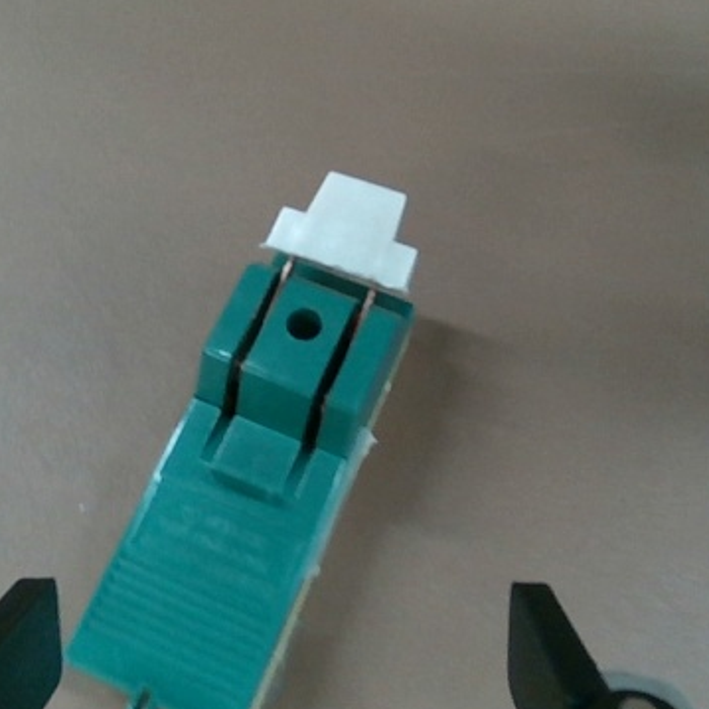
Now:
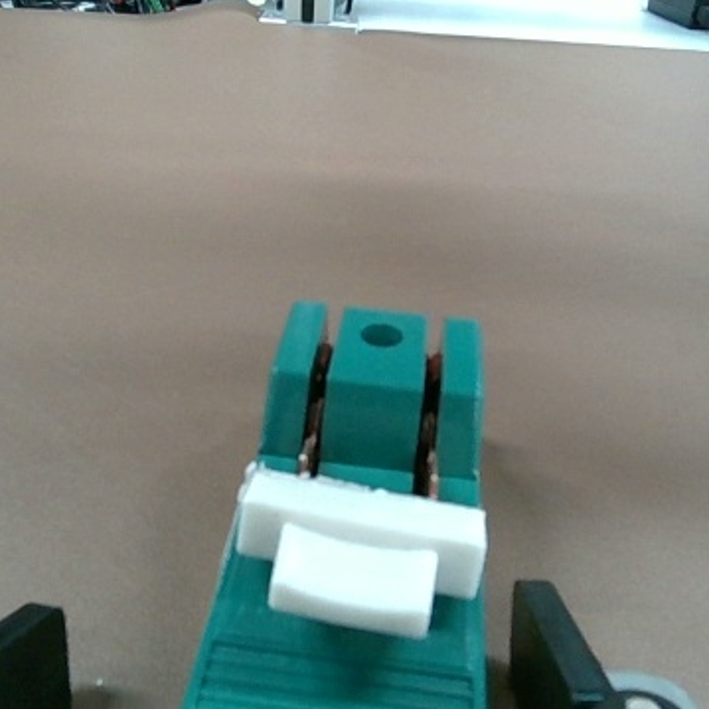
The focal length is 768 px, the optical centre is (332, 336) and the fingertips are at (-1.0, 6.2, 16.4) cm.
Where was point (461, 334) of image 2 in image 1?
[372, 333]
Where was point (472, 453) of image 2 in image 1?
[347, 444]
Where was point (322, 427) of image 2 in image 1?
[238, 397]
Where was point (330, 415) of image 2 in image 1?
[243, 395]
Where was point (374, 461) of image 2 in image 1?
[274, 426]
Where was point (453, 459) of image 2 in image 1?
[332, 443]
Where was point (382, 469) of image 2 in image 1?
[279, 433]
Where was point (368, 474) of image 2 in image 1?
[268, 433]
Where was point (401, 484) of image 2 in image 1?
[291, 446]
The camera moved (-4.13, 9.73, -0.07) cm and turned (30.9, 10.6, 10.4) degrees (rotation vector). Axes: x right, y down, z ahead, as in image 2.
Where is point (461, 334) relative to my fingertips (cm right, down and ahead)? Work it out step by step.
In image 1: (372, 333)
Lens distortion: small
With the camera's turn undone = (372, 333) rotated by (-30.9, -10.6, -10.4) degrees = (263, 798)
Disparity in y = 798 - 334 = 464 px
Pixels from centre = 798 - 336 = 462 px
Depth = (focal length * move down - pixels from centre * move ahead) / disparity = (768 * 9.73 - 462 * (-0.07)) / 464 = (7472.64 - (-32.34)) / 464 = 7504.98 / 464 = 16.2 cm
Right of the camera = (x - centre x) * depth / focal length = (461 - 332) * 16.2 / 768 = 2.7 cm
Down from the camera = (y - centre y) * depth / focal length = (334 - 336) * 16.2 / 768 = 0.0 cm
From the fingertips = (right, down, depth) - fingertips = (2.7, 0.0, 16.2) - (-1.0, 6.2, 16.4) = (3.7, -6.2, -0.2) cm
Would the fingertips close on that exact spot? no
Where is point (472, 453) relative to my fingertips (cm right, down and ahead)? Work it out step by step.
In image 1: (347, 444)
Lens distortion: small
With the camera's turn undone = (347, 444) rotated by (-30.9, -10.6, -10.4) degrees = (256, 968)
Disparity in y = 968 - 453 = 515 px
Pixels from centre = 968 - 336 = 632 px
Depth = (focal length * move down - pixels from centre * move ahead) / disparity = (768 * 9.73 - 632 * (-0.07)) / 515 = (7472.64 - (-44.24)) / 515 = 7516.88 / 515 = 14.6 cm
Right of the camera = (x - centre x) * depth / focal length = (472 - 332) * 14.6 / 768 = 2.7 cm
Down from the camera = (y - centre y) * depth / focal length = (453 - 336) * 14.6 / 768 = 2.2 cm
From the fingertips = (right, down, depth) - fingertips = (2.7, 2.2, 14.6) - (-1.0, 6.2, 16.4) = (3.7, -4.0, -1.8) cm
Would the fingertips close on that exact spot? no
